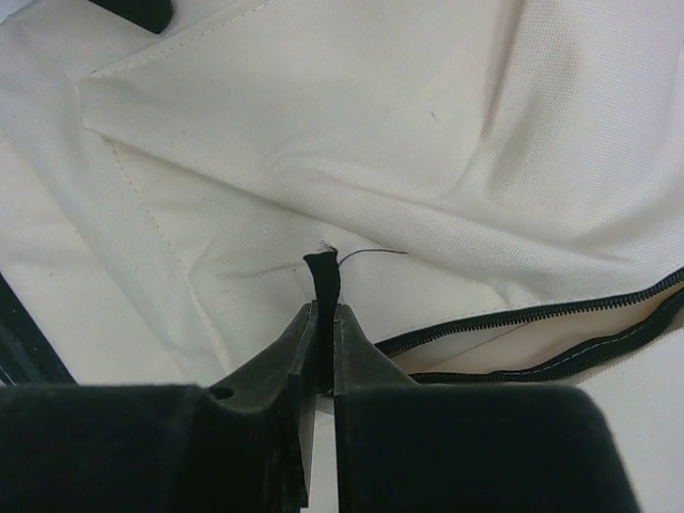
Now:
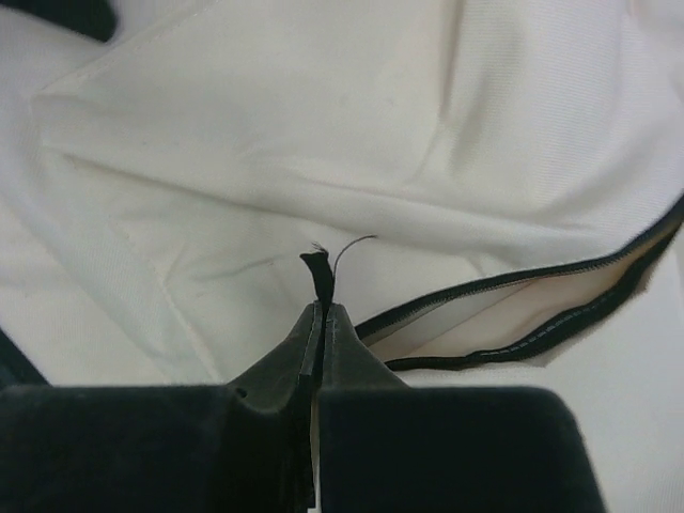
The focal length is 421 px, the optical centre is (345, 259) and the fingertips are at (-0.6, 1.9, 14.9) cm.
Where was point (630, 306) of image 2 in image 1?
[664, 340]
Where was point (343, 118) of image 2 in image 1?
[384, 126]
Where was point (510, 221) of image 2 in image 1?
[545, 247]
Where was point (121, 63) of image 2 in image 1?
[170, 54]
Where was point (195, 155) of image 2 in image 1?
[233, 149]
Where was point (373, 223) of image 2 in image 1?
[404, 236]
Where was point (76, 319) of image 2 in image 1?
[98, 304]
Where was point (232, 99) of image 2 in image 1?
[275, 98]
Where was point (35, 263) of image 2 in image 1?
[64, 244]
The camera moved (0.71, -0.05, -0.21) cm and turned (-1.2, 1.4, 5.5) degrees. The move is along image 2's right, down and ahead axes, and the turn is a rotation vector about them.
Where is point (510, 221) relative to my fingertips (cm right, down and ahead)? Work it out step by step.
Match in image 1: (545, 247)
Lens distortion: small
With the camera's turn undone = (545, 247) rotated by (1.2, -1.4, -5.5) degrees = (530, 220)
Shift in x = 530 - 510 = 20 px
Pixels from centre = 530 - 345 = 185 px
Depth = (focal length · move right - pixels from centre · move ahead) / shift = (421 · 0.71 - 185 · (-0.21)) / 20 = (298.91 - (-38.85)) / 20 = 337.76 / 20 = 16.9 cm
Right of the camera = (x - centre x) · depth / focal length = (510 - 345) · 16.9 / 421 = 6.6 cm
Down from the camera = (y - centre y) · depth / focal length = (221 - 259) · 16.9 / 421 = -1.5 cm
Offset = (right, down, depth) - fingertips = (6.6, -1.5, 16.9) - (-0.6, 1.9, 14.9) = (7.2, -3.4, 2.0) cm
Between the fingers? no
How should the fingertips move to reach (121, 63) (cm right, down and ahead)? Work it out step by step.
Match in image 1: (170, 54)
Lens distortion: small
With the camera's turn undone = (170, 54) rotated by (1.2, -1.4, -5.5) degrees = (136, 59)
Shift in x = 136 - 121 = 15 px
Pixels from centre = 136 - 345 = -209 px
Depth = (focal length · move right - pixels from centre · move ahead) / shift = (421 · 0.71 - (-209) · (-0.21)) / 15 = (298.91 - 43.89) / 15 = 255.02 / 15 = 17.0 cm
Right of the camera ≈ -9.2 cm
Down from the camera ≈ -8.1 cm
Offset = (right, down, depth) - fingertips = (-9.2, -8.1, 17.0) - (-0.6, 1.9, 14.9) = (-8.6, -10.0, 2.1) cm
Between the fingers? no
